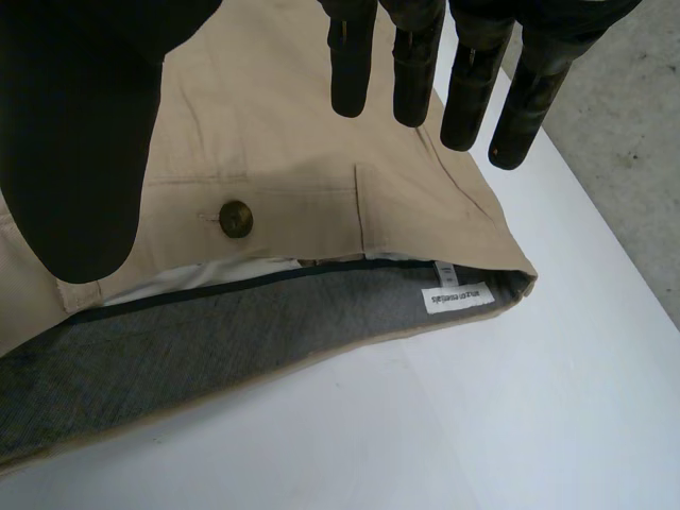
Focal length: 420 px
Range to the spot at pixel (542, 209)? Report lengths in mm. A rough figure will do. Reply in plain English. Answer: Around 490 mm.
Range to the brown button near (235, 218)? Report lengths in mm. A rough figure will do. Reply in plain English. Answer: Around 218 mm.
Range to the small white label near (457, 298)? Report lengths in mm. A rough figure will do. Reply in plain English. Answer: Around 294 mm.
